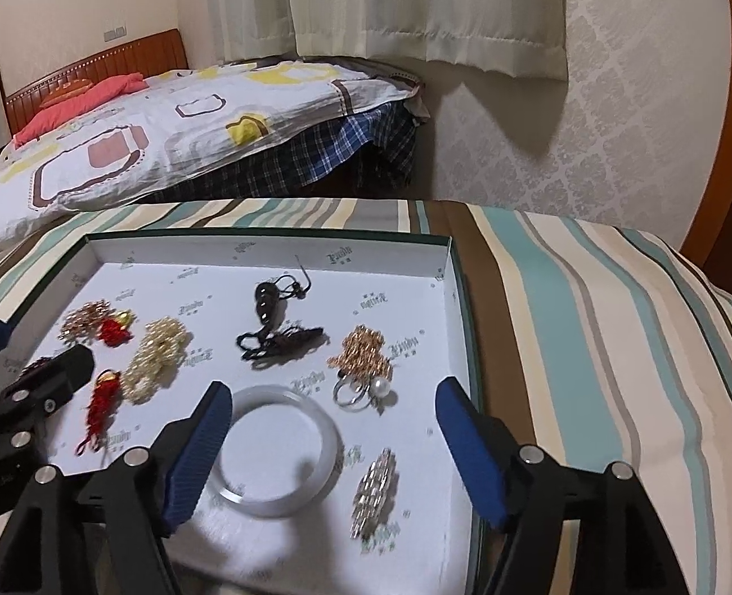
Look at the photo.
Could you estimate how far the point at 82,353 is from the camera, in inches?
4.3 inches
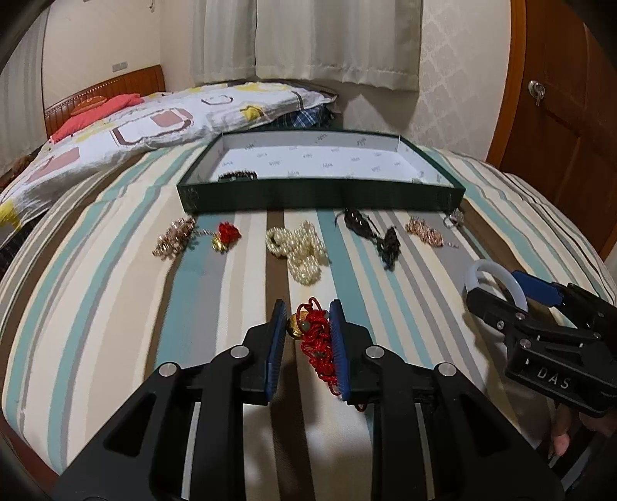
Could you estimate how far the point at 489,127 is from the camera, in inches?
24.5 inches
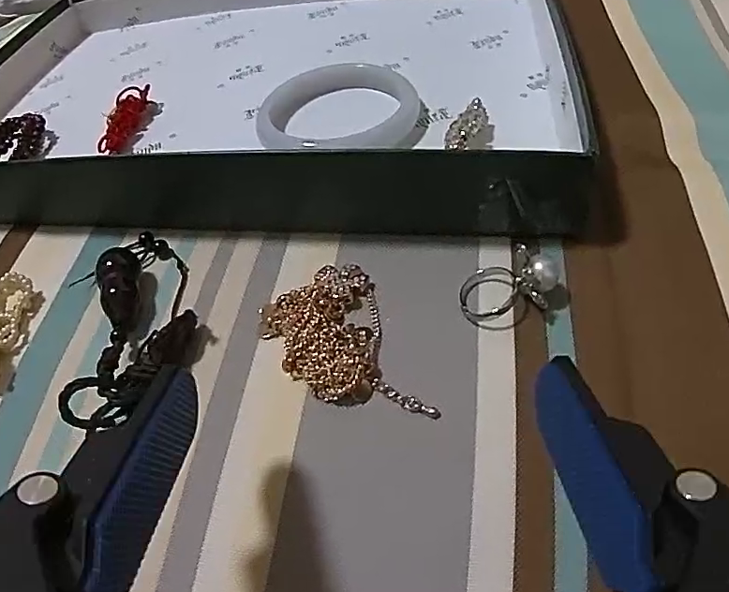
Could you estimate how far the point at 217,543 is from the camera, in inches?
5.2 inches
